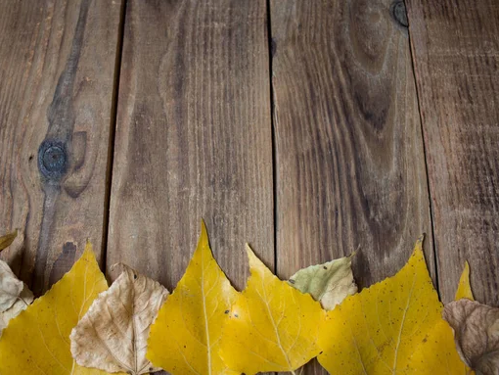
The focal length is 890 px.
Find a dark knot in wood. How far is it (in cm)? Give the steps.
Location: (52, 159)
Edge pixels: (52, 140), (53, 179)
Apparent span = √((53 - 52)² + (179 - 140)²) = 39 px
Real span ≈ 2.6 cm
Depth = focal length · real span / apparent span = 890 · 2.6 / 39 = 59.3 cm
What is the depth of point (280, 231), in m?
0.57
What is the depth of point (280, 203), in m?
0.58
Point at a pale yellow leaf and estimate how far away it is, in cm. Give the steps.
Location: (327, 281)
Edge pixels: (291, 284), (353, 280)
Apparent span = √((353 - 291)² + (284 - 280)²) = 62 px
Real span ≈ 3.8 cm
Depth = focal length · real span / apparent span = 890 · 3.8 / 62 = 54.5 cm
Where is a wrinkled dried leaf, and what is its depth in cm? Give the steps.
Location: (119, 325)
Edge pixels: (95, 367), (147, 278)
Apparent span = √((147 - 95)² + (367 - 278)²) = 103 px
Real span ≈ 6.1 cm
Depth = focal length · real span / apparent span = 890 · 6.1 / 103 = 52.7 cm
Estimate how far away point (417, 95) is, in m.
0.60
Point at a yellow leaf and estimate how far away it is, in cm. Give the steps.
Location: (270, 325)
Edge pixels: (261, 371), (278, 279)
Apparent span = √((278 - 261)² + (371 - 279)²) = 94 px
Real span ≈ 5.5 cm
Depth = focal length · real span / apparent span = 890 · 5.5 / 94 = 52.1 cm
